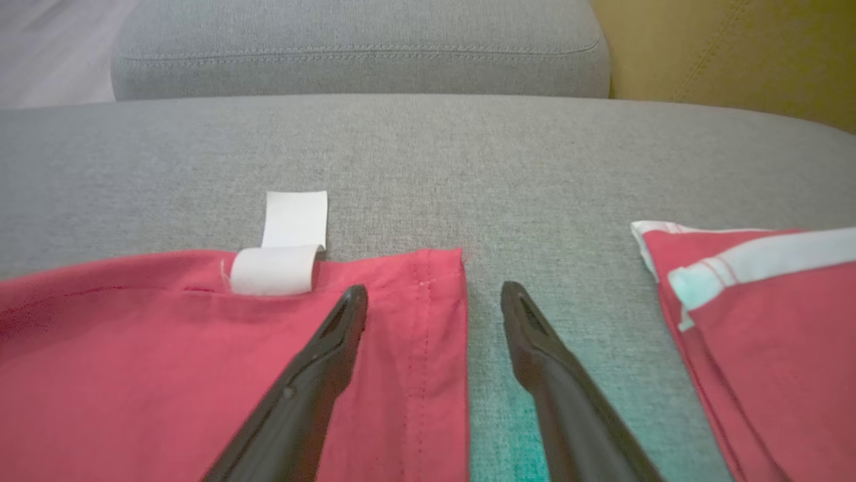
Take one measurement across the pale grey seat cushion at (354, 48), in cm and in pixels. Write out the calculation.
Real span ≈ 50.4 cm
Opposite edges: (114, 49), (606, 47)
Span in the image = sqrt((606 - 114)^2 + (49 - 47)^2) = 492 px
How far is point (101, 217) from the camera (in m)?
0.14
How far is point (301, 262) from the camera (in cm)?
11.4
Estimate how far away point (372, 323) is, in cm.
10.7
